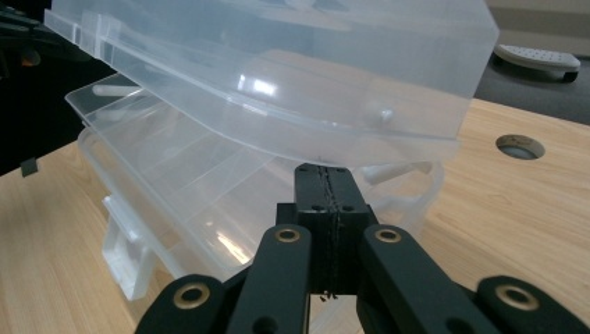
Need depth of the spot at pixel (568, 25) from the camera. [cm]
~101.4 centimeters

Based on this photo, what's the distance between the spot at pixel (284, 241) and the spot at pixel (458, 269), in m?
~0.246 meters

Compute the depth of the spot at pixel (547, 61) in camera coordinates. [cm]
~142.8 centimeters

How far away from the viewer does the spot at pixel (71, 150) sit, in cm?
~49.0 centimeters

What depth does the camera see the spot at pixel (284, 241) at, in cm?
~7.2 centimeters

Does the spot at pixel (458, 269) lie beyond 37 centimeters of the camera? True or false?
false

